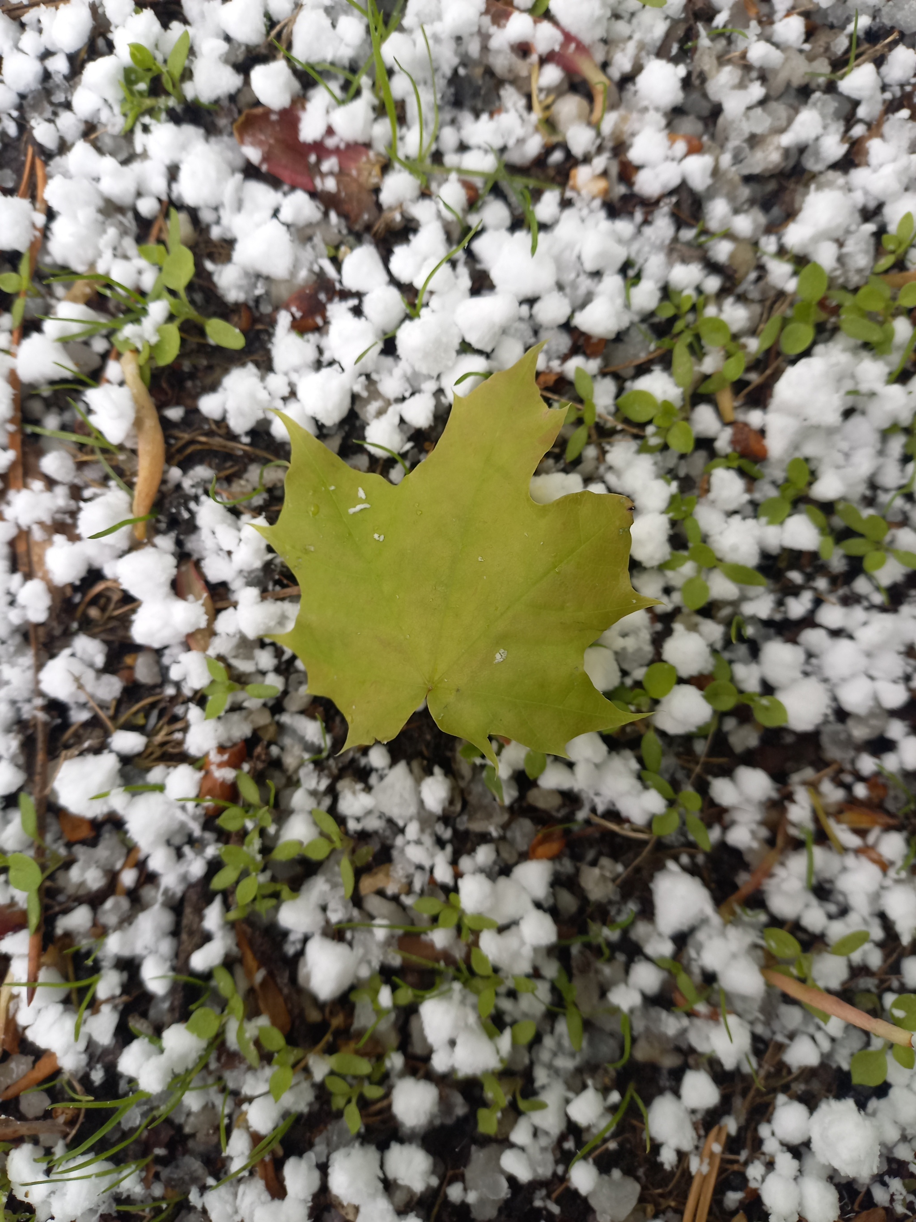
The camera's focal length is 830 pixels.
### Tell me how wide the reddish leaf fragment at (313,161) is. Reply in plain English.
0.4 inches

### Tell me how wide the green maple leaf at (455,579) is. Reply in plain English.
2.4 inches

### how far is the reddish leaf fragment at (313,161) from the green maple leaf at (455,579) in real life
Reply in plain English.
The distance is about 3.0 inches.

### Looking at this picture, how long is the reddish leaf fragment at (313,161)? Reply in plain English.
I'd say 1.1 inches.

